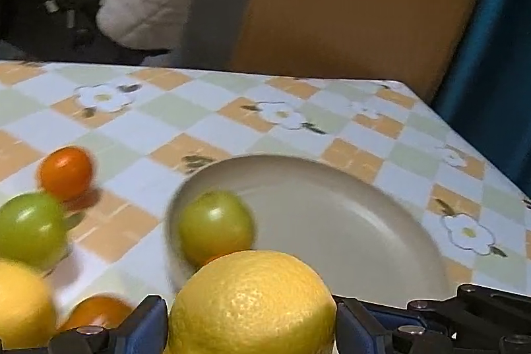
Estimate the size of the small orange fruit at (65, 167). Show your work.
True span ≈ 3.6 cm
Edges: (65, 147), (65, 201)
Span in the image = 201 - 147 = 54 px
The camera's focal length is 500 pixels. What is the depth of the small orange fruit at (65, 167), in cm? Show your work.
Distance = focal length · true span / span in the image = 500 · 3.6 / 54 = 33.3 cm
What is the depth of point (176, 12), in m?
0.837
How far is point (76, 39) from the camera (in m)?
1.031
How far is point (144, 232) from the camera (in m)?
0.323
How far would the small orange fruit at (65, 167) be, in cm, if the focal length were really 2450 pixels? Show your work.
Distance = focal length · true span / span in the image = 2450 · 3.6 / 54 = 163.3 cm
